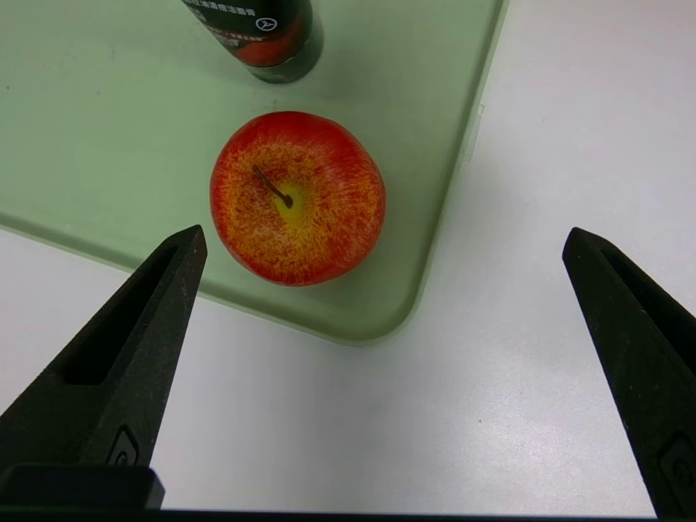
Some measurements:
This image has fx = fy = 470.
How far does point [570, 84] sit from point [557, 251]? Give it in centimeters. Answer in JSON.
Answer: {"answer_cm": 8.5}
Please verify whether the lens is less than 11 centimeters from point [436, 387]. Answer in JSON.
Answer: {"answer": false}
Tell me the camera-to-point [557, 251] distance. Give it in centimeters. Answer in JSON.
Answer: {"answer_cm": 23.9}
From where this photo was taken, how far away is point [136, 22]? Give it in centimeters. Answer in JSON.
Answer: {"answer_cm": 28.2}
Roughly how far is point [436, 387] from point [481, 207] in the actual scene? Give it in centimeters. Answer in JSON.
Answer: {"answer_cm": 9.7}
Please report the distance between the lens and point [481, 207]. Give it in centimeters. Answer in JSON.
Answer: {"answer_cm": 24.6}
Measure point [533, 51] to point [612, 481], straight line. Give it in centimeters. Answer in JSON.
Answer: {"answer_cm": 22.0}
